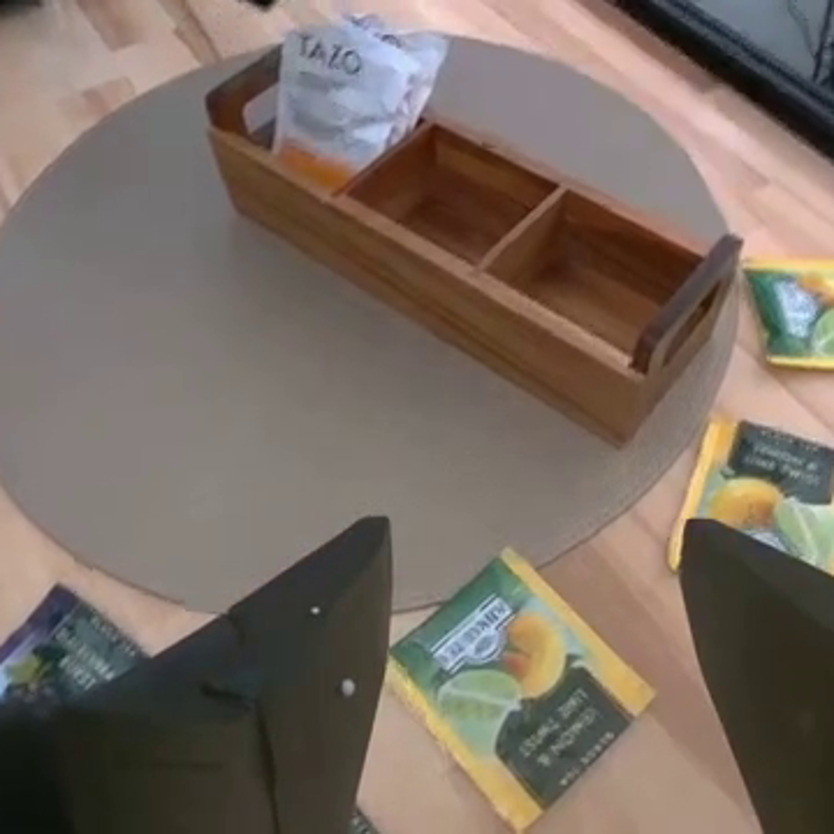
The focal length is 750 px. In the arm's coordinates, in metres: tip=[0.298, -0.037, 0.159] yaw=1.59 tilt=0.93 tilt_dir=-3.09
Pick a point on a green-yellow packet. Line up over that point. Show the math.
Green-yellow packet: at (520, 691)
Where the gripper would land: (531, 751)
Gap right in the picture: about -0.003 m
Gap up in the picture: about 0.020 m
Picture right, in the arm's axes = (cos(yaw), sin(yaw)) = (cos(1.59), sin(1.59)) = (-0.019, 1.000)
Picture up, in the arm's axes = (-sin(yaw), cos(yaw)) = (-1.000, -0.019)
Move = gap right * picture right + gap up * picture up = -0.003 * (-0.019, 1.000) + 0.020 * (-1.000, -0.019) = (-0.020, -0.003) m
Goal = tip + move = (0.298, -0.037) + (-0.020, -0.003) = (0.278, -0.040) m
Distance to move = sqrt((-0.020)^2 + (-0.003)^2) = 0.02022 m
Lined up already (within 0.02 m)? 0.02022 >= 0.02, so no
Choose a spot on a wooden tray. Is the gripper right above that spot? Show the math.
Wooden tray: at (545, 279)
Where the gripper would land: (531, 751)
Gap right in the picture: about 0.015 m
Gap up in the picture: about 0.206 m
Picture right, in the arm's axes = (cos(yaw), sin(yaw)) = (cos(1.59), sin(1.59)) = (-0.019, 1.000)
Picture up, in the arm's axes = (-sin(yaw), cos(yaw)) = (-1.000, -0.019)
Move = gap right * picture right + gap up * picture up = 0.015 * (-0.019, 1.000) + 0.206 * (-1.000, -0.019) = (-0.206, 0.011) m
Goal = tip + move = (0.298, -0.037) + (-0.206, 0.011) = (0.092, -0.026) m
Distance to move = sqrt((-0.206)^2 + 0.011^2) = 0.206 m
Lined up (within 0.02 m)? 0.206 >= 0.02, so no
